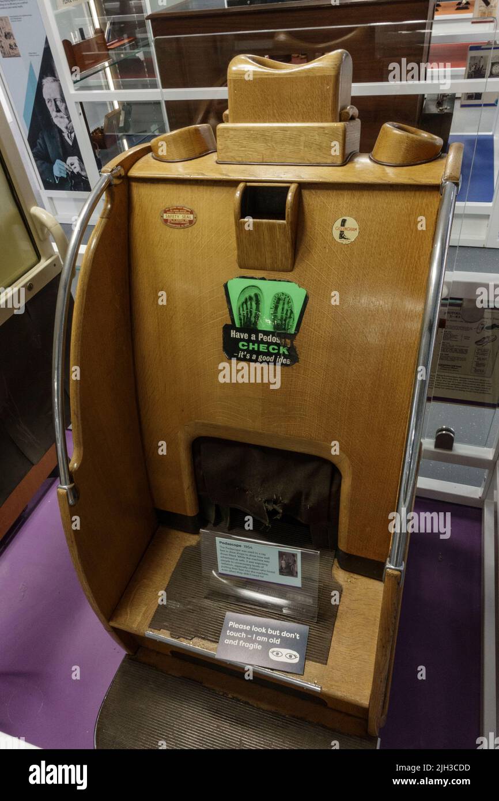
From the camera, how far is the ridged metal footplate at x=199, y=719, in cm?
163.5 cm
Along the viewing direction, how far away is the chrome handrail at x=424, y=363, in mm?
1186 mm
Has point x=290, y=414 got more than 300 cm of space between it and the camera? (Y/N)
N
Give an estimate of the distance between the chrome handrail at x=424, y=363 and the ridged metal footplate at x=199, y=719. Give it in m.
1.016 m
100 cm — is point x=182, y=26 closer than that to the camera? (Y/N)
N
